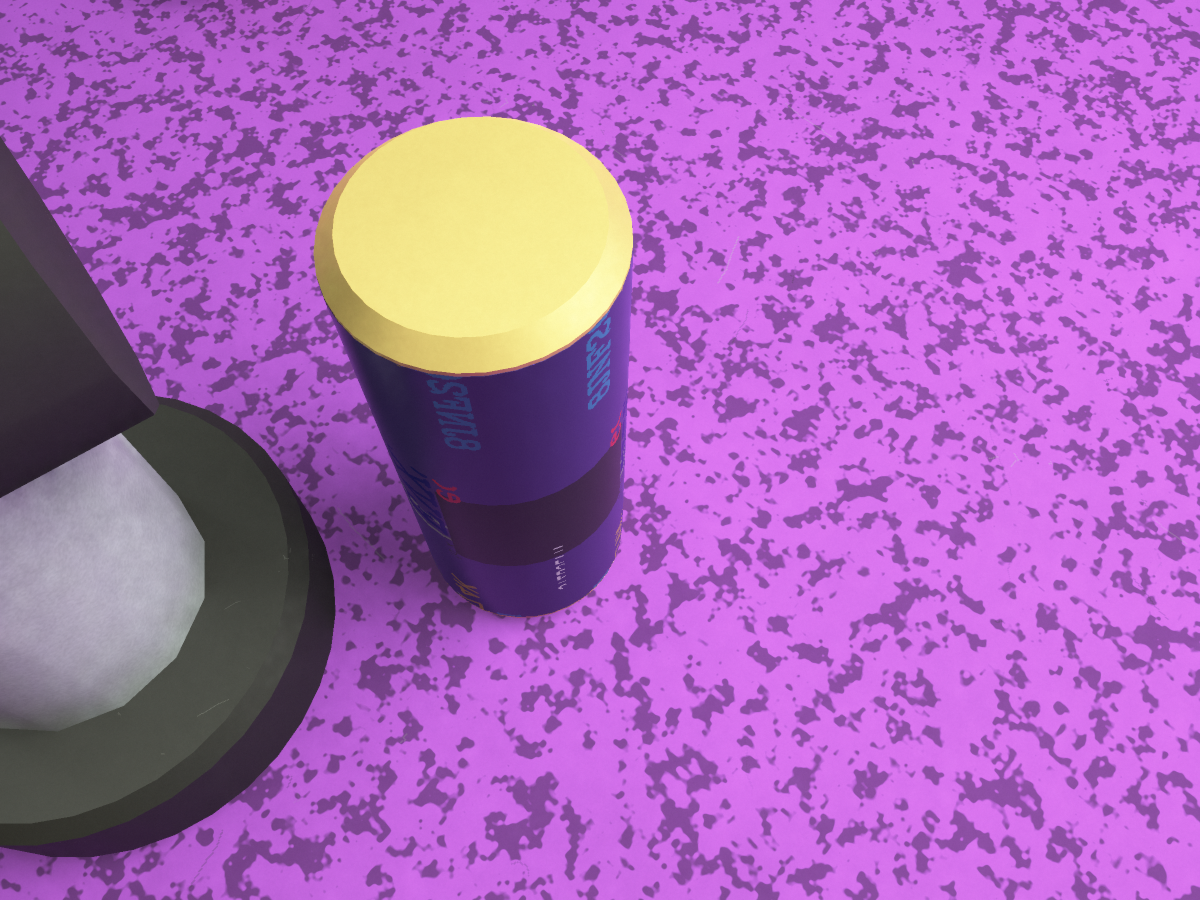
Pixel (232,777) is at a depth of 24.3 cm.
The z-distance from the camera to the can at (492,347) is 15.9 cm.
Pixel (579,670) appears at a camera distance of 27.1 cm.
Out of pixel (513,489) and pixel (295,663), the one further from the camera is pixel (295,663).
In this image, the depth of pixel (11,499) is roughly 16.9 cm.
